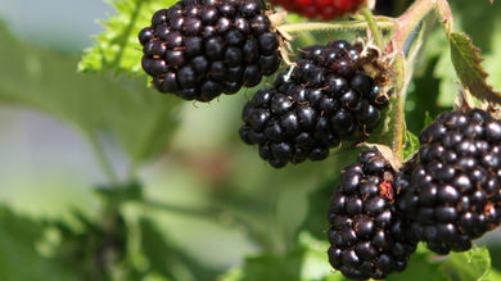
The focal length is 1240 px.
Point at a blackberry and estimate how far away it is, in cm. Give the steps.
Pixel: (314, 105)
Edges: (249, 144), (368, 73)
Size in the image = √((368 − 249)² + (144 − 73)²) = 139 px
Real size ≈ 2.3 cm
Depth = focal length × real size / size in the image = 1240 × 2.3 / 139 = 20.5 cm
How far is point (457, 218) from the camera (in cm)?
19.1
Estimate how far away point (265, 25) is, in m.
0.206
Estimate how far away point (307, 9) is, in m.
0.187
